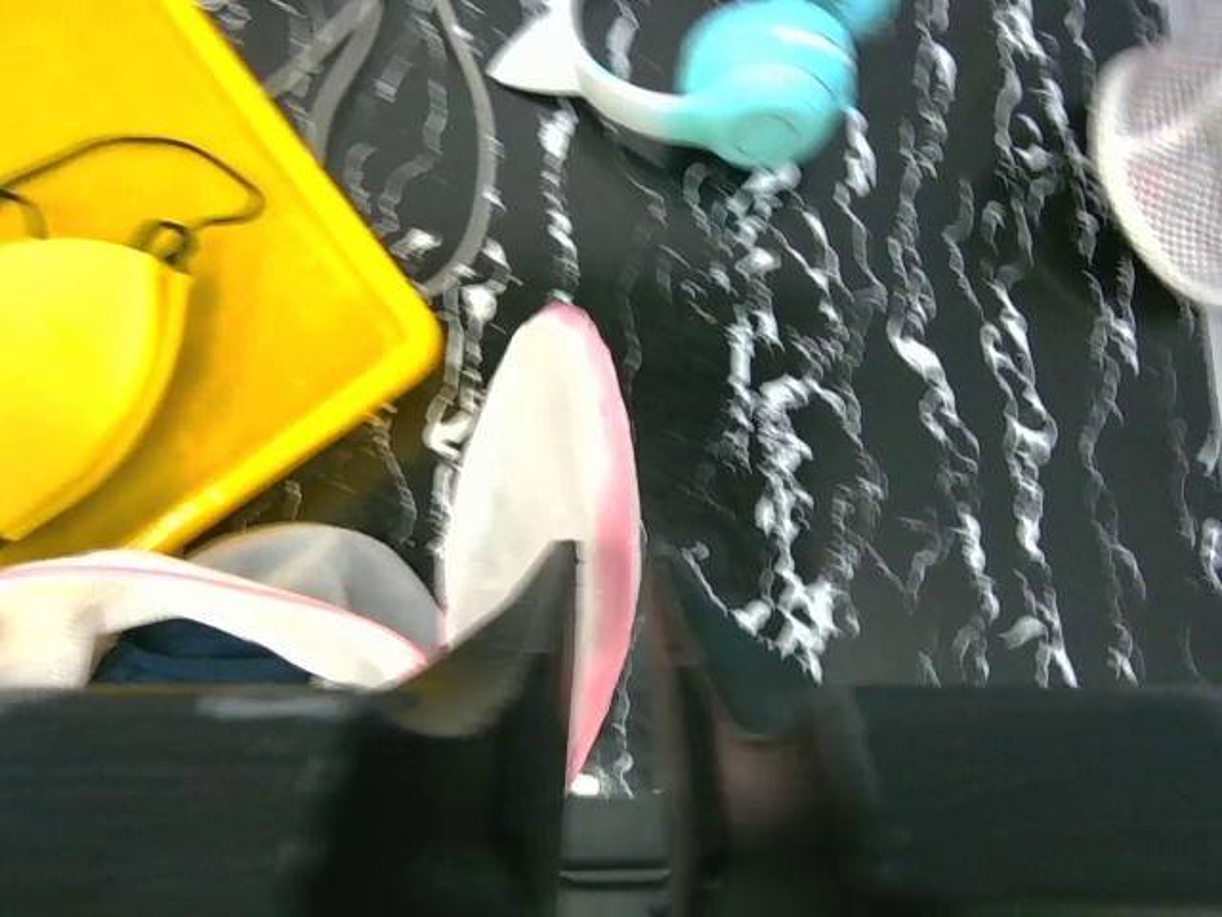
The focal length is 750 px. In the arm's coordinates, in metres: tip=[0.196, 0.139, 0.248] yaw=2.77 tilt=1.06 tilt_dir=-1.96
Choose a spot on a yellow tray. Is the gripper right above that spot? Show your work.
Yellow tray: pixel (308, 325)
Where the gripper would land: (601, 595)
Gap right in the image ≈ -0.154 m
Gap up in the image ≈ 0.141 m
Image right, in the arm's axes = (cos(yaw), sin(yaw)) = (cos(2.77), sin(2.77)) = (-0.932, 0.363)
Image up, in the arm's axes = (-sin(yaw), cos(yaw)) = (-0.363, -0.932)
Move = gap right * image right + gap up * image up = -0.154 * (-0.932, 0.363) + 0.141 * (-0.363, -0.932) = (0.092, -0.187) m
Target = tip + move = (0.196, 0.139) + (0.092, -0.187) = (0.288, -0.048) m
Distance to move = sqrt(0.092^2 + (-0.187)^2) = 0.208 m
Lined up (within 0.02 m)? 0.208 >= 0.02, so no
